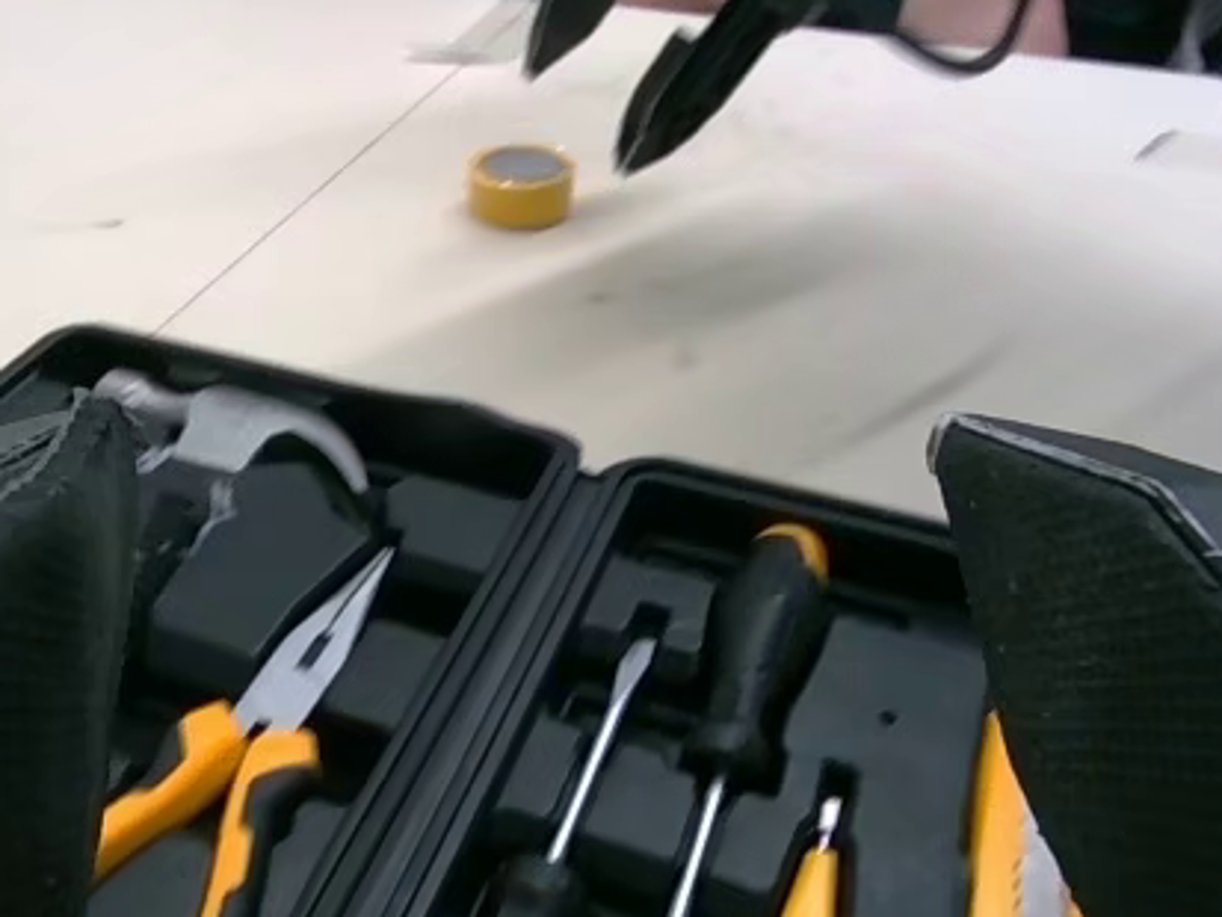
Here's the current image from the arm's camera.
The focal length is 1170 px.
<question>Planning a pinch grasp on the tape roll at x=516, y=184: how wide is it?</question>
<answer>About 1.8 inches</answer>
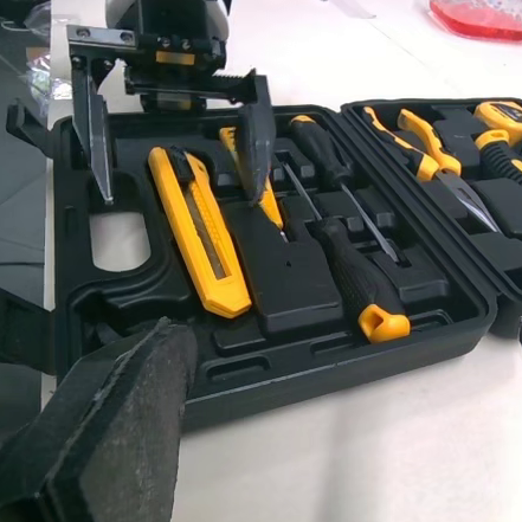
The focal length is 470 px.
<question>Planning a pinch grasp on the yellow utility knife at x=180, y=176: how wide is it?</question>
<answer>About 1.1 inches</answer>
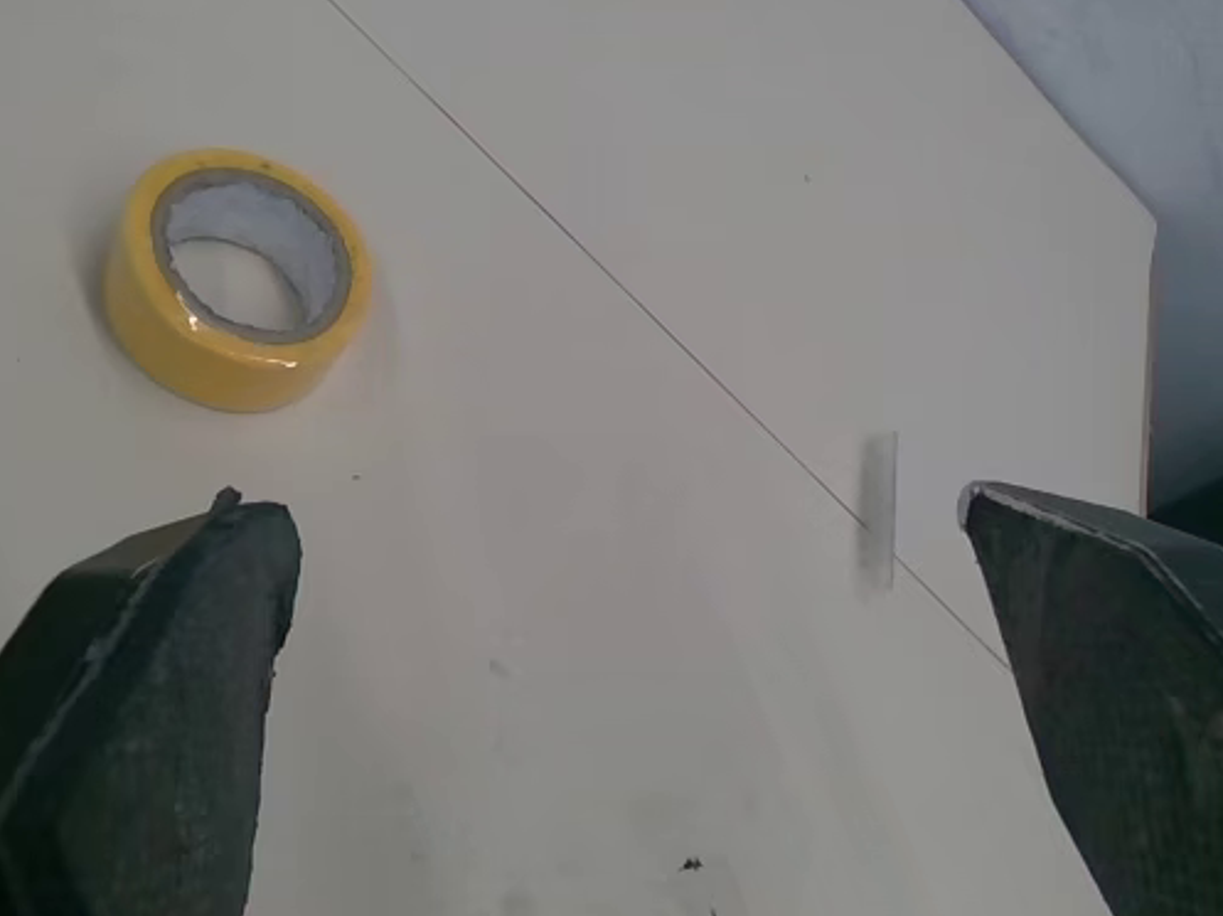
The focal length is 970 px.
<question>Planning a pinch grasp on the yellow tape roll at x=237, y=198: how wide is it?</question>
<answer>About 1.6 inches</answer>
